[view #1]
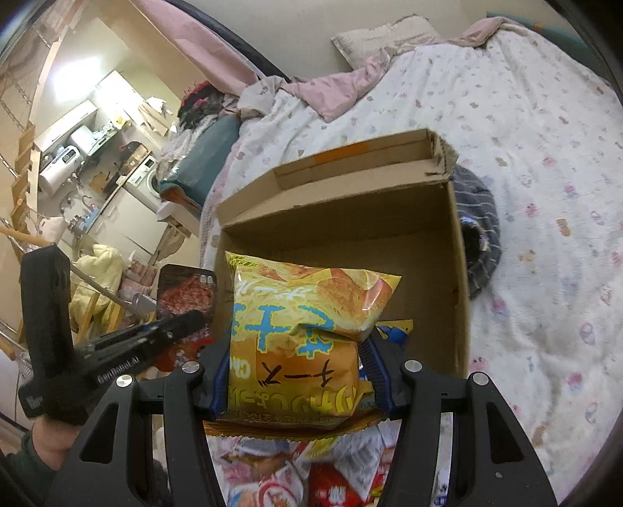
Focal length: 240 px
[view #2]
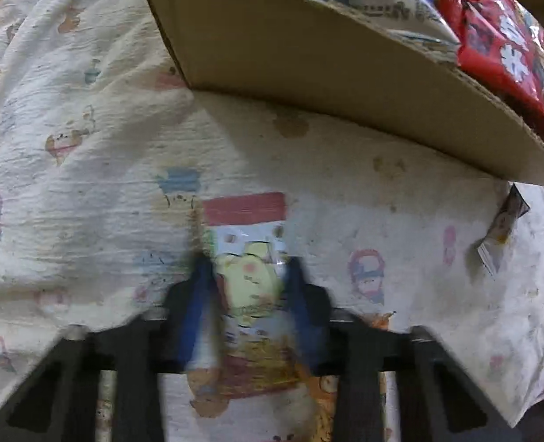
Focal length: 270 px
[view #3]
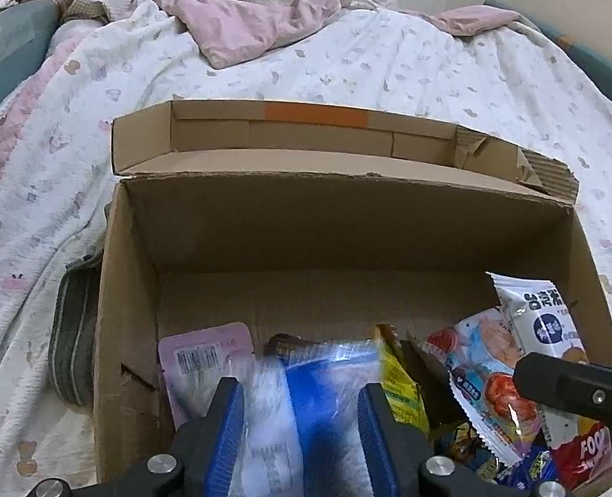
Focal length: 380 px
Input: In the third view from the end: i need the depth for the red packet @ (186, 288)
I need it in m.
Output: Estimated at 0.19 m.
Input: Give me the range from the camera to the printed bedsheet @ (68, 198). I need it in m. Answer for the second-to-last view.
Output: I'd say 0.09 m.
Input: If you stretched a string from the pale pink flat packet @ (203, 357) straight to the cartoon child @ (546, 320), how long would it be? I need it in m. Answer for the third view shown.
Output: I'd say 0.19 m.
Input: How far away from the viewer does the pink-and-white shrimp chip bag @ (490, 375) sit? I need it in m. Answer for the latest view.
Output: I'd say 0.20 m.
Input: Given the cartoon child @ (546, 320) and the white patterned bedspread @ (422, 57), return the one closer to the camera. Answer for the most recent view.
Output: The nearer one is the cartoon child.
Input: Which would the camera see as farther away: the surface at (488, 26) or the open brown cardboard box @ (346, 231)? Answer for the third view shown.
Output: The surface at (488, 26), I'd say.
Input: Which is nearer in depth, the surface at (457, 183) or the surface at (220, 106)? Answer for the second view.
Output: The surface at (220, 106) is nearer the lens.
